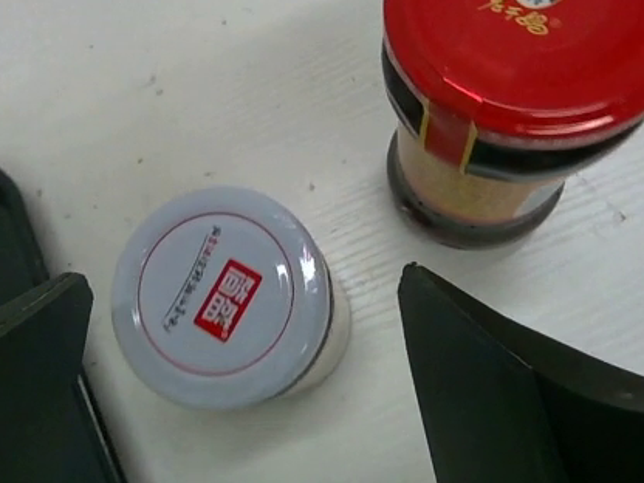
| object width the short jar (cm) | 6.0 |
| the short jar depth value (cm) | 16.6 |
